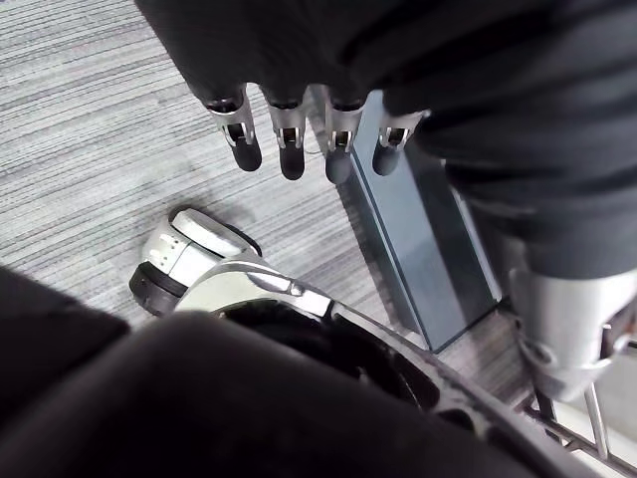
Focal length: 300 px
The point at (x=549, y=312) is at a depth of 9.3 cm.
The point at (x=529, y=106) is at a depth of 5.5 cm.
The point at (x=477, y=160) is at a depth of 7.0 cm.
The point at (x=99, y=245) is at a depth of 53.5 cm.
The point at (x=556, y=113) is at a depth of 5.5 cm.
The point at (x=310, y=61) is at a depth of 7.4 cm.
